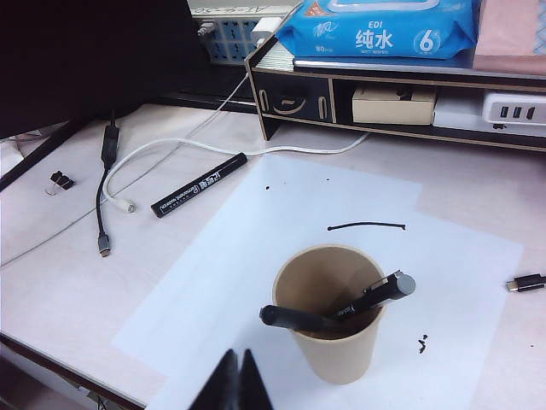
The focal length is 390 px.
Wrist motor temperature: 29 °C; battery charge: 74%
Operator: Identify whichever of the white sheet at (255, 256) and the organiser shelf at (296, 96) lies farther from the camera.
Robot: organiser shelf
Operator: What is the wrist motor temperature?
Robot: 29 °C
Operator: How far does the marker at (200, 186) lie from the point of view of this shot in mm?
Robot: 492
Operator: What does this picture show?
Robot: A desk with white paper, a beige cup holding black markers, another marker, some cables, and a low shelf with a blue package on top.
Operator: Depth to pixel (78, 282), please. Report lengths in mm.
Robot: 427
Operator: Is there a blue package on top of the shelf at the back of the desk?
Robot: Yes, there is.
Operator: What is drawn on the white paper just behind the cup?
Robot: A single thin, slightly wavy black line is drawn there.
